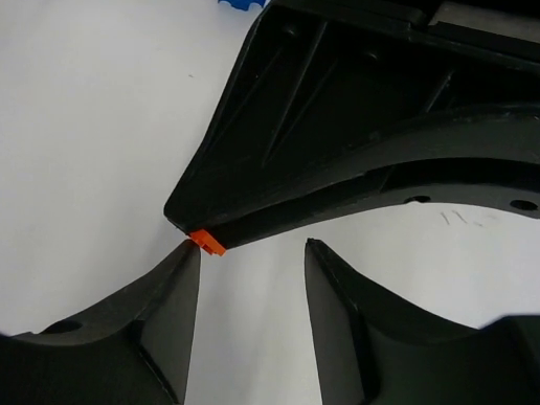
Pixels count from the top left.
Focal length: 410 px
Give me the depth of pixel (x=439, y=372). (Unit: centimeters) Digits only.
4.8
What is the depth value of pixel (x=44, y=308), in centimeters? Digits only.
24.6
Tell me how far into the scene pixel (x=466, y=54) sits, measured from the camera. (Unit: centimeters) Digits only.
10.1
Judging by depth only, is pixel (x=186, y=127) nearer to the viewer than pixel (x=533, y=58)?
No.
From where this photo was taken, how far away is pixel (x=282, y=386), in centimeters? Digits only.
27.2
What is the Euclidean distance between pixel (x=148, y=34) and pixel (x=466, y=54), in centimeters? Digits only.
32.3
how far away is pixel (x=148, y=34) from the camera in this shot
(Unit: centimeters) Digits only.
35.9
